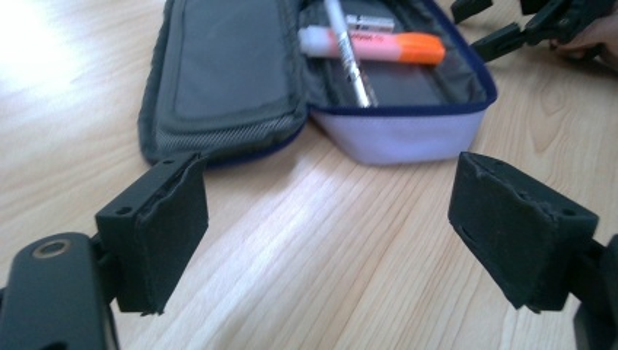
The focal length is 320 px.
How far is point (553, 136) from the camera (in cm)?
25.6
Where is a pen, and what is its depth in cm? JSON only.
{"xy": [366, 98], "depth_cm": 21.2}
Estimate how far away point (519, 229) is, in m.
0.07
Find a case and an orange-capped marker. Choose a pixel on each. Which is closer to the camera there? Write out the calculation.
Case: pixel (236, 89), depth ≈ 19.9 cm
Orange-capped marker: pixel (405, 47), depth ≈ 25.4 cm
Compare the depths: 19.9 < 25.4
Answer: case
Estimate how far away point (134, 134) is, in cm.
19.8
